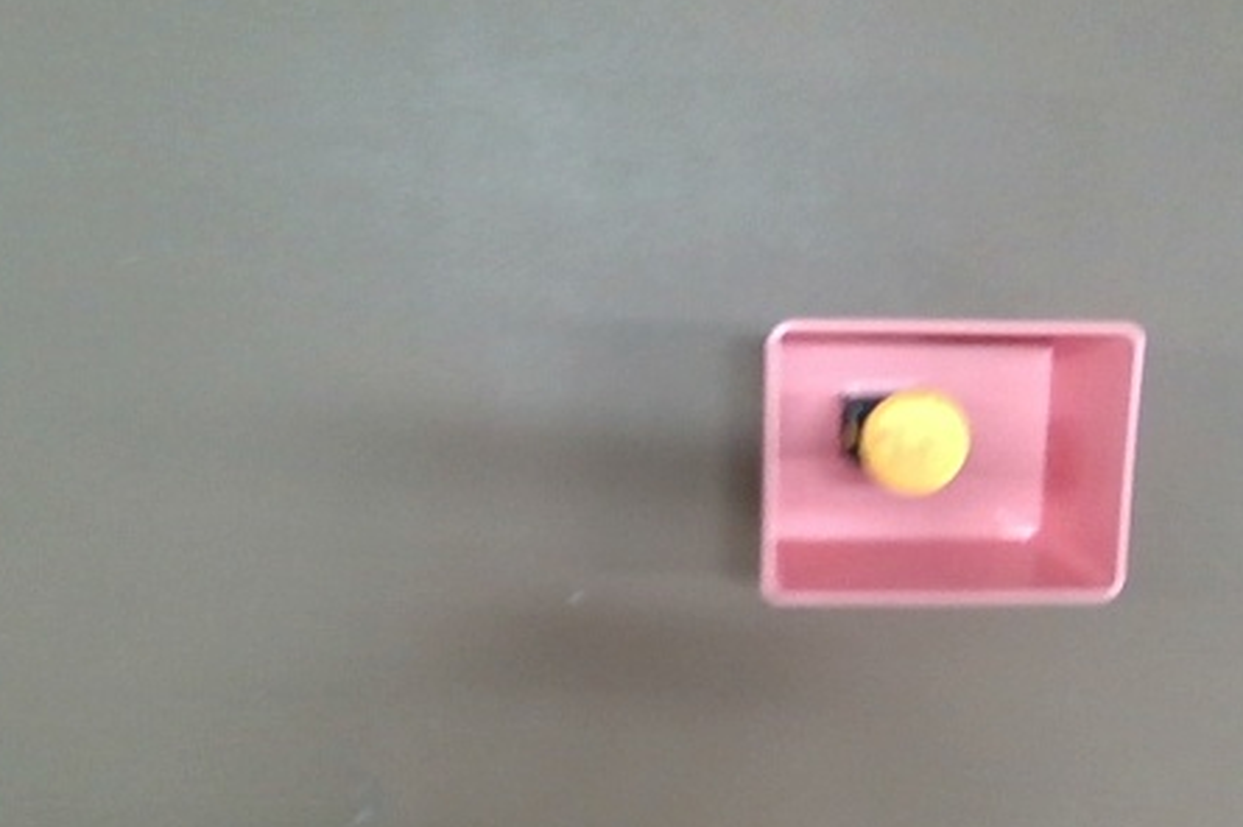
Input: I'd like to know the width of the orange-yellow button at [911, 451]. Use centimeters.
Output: 4.1 centimeters or so.
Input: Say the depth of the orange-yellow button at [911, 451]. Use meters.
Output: 0.397 meters.
